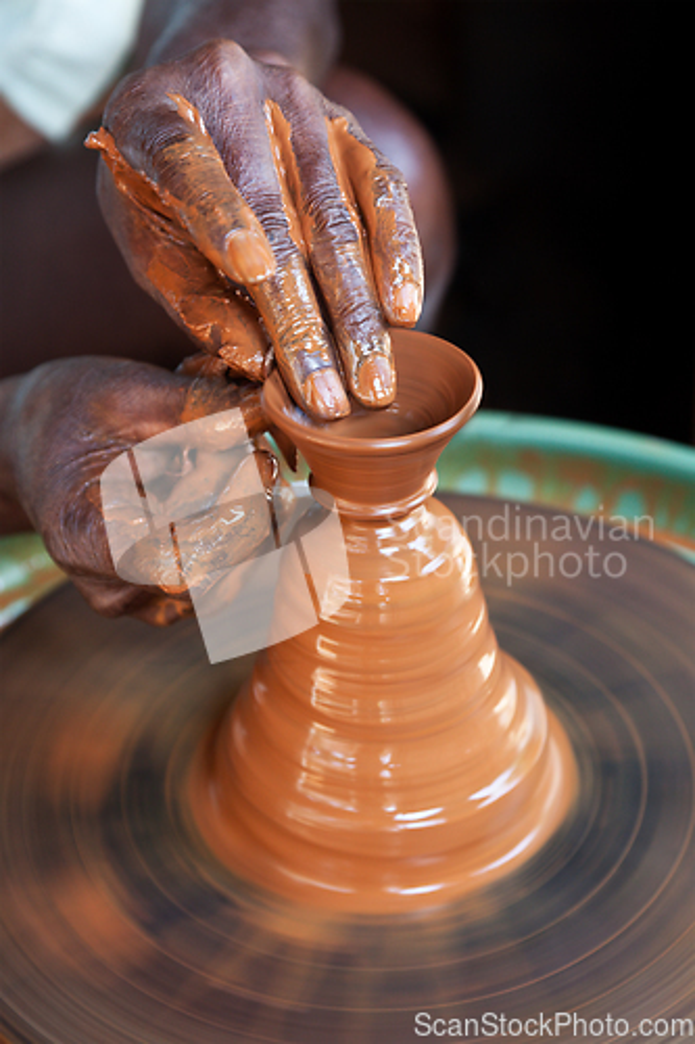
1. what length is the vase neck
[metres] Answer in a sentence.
End to end, the vase neck spans about 0.049 m.
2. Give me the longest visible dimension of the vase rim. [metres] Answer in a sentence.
Along its longest axis, the vase rim measures 0.084 m.
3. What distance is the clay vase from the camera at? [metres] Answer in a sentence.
Relative to the camera, the clay vase sits at a depth of 0.637 m.
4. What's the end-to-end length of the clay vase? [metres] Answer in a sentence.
The span of the clay vase along its longest direction is 0.251 m.
